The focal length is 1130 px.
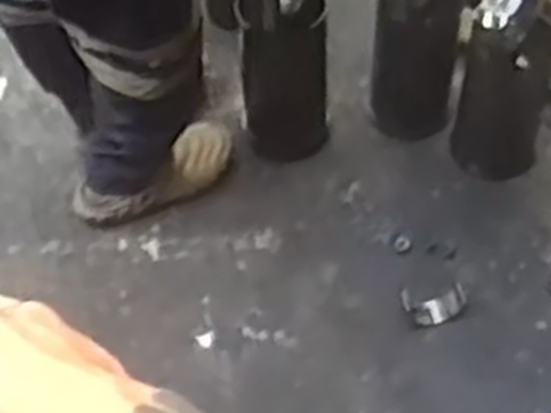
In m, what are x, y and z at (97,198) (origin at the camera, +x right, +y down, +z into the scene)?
(-0.269, -0.014, 1.767)

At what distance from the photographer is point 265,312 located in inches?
65.31

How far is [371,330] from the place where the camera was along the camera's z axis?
5.379ft

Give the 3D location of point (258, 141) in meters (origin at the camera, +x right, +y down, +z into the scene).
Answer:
(-0.025, -0.105, 1.822)

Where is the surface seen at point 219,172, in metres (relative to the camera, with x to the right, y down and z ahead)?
(-0.087, -0.055, 1.811)

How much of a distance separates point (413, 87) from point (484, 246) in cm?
29.0

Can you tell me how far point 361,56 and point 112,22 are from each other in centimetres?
68.1

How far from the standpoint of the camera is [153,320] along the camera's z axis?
1.705 meters

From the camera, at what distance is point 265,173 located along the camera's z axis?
1815 millimetres

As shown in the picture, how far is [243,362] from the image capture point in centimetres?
161.6

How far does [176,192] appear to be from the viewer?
5.866 ft

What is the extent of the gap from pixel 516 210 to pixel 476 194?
0.070 m

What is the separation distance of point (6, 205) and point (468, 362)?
0.755 meters

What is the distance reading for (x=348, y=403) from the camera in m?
1.575

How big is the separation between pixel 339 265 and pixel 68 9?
55.4 centimetres

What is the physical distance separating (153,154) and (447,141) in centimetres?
47.8

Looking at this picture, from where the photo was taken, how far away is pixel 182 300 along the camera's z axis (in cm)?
170.6

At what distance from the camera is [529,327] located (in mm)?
1613
